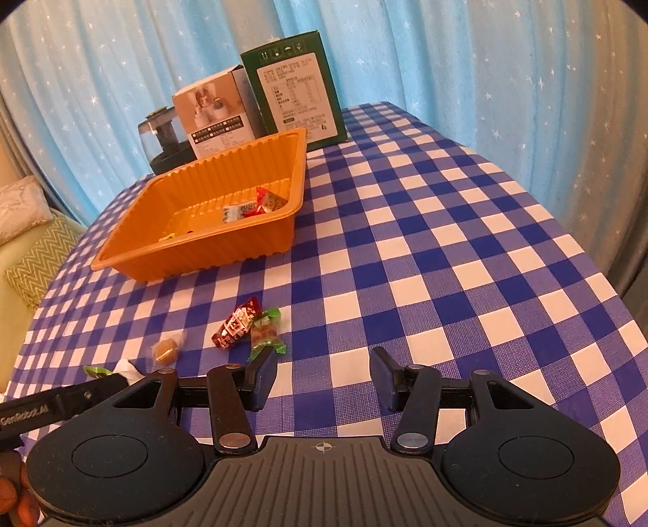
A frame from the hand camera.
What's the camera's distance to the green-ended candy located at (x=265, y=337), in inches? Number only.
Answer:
8.9
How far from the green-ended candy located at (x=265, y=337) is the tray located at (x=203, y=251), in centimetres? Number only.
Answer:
13.1
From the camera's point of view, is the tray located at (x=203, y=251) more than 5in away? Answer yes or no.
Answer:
Yes.
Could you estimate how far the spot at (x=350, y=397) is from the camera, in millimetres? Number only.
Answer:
189
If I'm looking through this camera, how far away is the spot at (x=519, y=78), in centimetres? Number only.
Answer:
52.2
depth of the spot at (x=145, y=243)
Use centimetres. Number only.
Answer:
38.0
